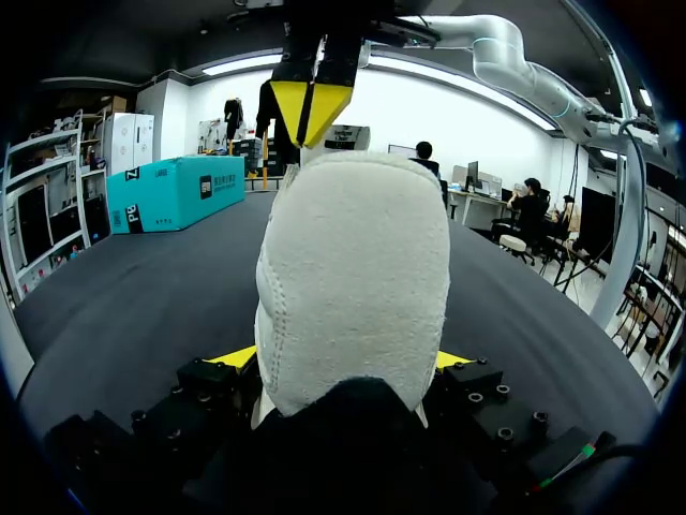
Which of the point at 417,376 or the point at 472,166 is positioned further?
the point at 472,166

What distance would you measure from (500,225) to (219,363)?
11.091ft

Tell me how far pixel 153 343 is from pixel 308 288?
0.164 metres

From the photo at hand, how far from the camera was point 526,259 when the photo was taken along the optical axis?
2544mm

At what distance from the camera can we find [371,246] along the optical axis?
0.059 m

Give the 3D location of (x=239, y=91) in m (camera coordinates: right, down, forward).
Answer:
(-1.545, -2.604, 2.455)

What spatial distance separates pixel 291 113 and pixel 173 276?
239 mm

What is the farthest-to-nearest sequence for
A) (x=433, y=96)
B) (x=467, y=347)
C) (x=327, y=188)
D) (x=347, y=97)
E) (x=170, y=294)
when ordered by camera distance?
1. (x=433, y=96)
2. (x=170, y=294)
3. (x=467, y=347)
4. (x=347, y=97)
5. (x=327, y=188)

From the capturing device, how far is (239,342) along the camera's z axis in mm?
148

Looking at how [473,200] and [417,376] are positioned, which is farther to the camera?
[473,200]

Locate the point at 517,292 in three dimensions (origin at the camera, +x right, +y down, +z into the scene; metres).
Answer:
(0.232, 0.039, 0.230)

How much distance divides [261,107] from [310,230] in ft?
7.566

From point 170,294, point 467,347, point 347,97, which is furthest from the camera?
point 170,294

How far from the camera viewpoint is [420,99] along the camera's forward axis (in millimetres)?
2586

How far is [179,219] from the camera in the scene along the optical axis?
38.0cm

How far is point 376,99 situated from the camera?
102.33 inches

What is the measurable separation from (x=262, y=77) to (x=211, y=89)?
2.905ft

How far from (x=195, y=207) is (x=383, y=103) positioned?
3.215 meters

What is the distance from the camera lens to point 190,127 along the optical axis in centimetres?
257.5

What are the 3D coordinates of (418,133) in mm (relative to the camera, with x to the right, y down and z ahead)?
(1142, -1905, 2810)

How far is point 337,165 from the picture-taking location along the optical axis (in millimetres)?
60

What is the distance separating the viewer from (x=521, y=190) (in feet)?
10.206

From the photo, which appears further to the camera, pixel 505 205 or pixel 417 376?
pixel 505 205
